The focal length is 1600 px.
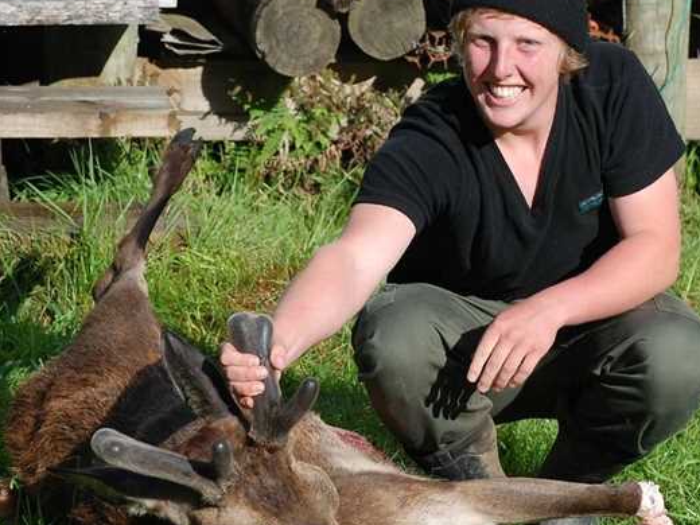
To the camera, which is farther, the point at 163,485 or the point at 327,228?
the point at 327,228

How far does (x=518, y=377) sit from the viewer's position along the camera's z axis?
3984mm

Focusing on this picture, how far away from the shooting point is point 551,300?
4.08 meters

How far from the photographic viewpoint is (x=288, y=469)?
12.3 ft

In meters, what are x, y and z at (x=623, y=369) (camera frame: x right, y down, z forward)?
(0.74, 0.29, 4.31)

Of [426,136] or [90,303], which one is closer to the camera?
[426,136]

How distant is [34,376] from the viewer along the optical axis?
4.94 m

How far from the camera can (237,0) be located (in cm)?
731

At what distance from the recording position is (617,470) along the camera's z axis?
454 cm

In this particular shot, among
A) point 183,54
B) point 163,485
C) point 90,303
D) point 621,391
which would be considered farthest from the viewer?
point 183,54

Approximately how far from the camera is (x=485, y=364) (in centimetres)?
395

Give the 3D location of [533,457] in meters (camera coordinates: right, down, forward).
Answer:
(0.58, 0.61, 5.03)

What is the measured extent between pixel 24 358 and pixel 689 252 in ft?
8.98

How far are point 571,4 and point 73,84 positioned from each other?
3.53 metres

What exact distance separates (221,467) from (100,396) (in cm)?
106

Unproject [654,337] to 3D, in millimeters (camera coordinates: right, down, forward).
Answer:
(815, 200, 4261)

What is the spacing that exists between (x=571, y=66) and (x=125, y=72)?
3240 millimetres

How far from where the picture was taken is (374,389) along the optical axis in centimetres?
444

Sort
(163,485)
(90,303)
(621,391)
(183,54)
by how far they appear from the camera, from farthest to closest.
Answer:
(183,54)
(90,303)
(621,391)
(163,485)

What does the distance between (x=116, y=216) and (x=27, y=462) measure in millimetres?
1890

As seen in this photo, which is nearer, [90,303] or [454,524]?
[454,524]

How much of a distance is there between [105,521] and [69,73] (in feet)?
11.5

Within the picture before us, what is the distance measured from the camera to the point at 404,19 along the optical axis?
714 centimetres
